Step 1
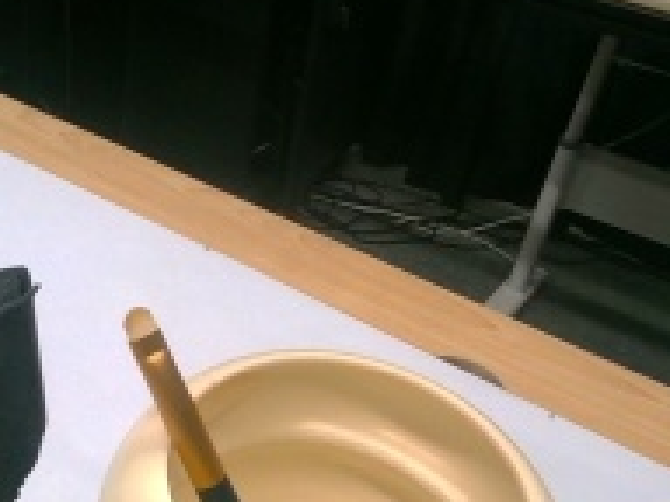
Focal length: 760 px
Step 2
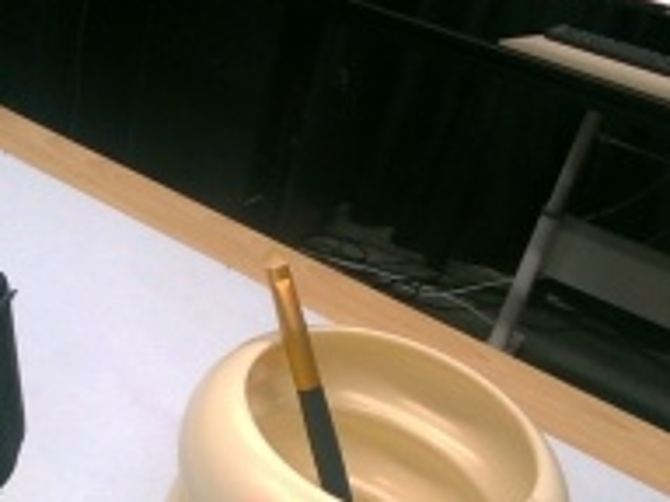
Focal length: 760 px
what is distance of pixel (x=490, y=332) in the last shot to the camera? 6.4 feet
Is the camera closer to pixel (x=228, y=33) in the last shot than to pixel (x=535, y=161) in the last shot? yep
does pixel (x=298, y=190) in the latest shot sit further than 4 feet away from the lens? yep
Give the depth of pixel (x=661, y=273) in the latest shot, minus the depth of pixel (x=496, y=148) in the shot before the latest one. -1.3 feet
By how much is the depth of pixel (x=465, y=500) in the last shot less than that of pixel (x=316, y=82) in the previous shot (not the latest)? 4.4 feet
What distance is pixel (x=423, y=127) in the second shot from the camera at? 6.9 feet
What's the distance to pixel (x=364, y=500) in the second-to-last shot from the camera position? 0.7 feet
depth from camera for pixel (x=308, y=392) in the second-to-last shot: 0.7 feet
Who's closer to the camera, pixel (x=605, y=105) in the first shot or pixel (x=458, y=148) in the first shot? pixel (x=605, y=105) in the first shot
